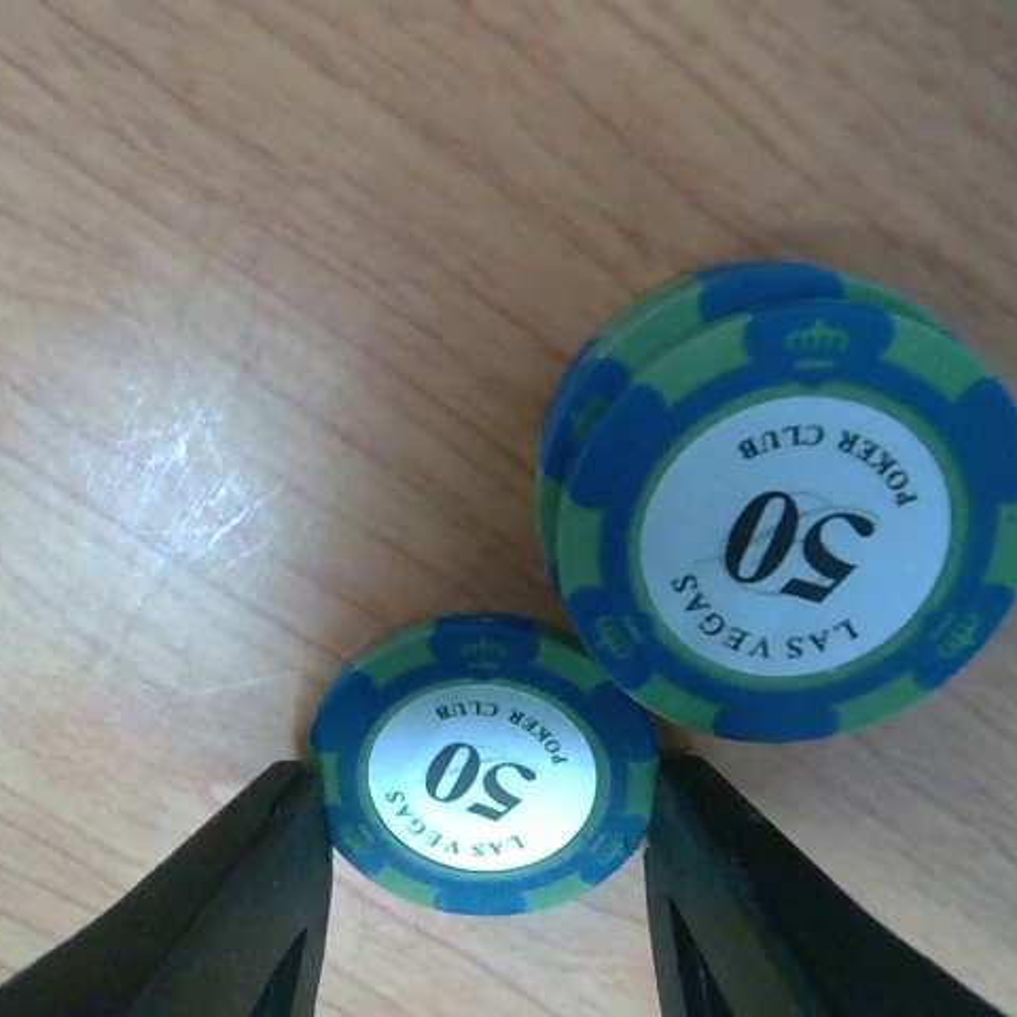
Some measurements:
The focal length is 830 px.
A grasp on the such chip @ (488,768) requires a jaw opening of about 4 centimeters.
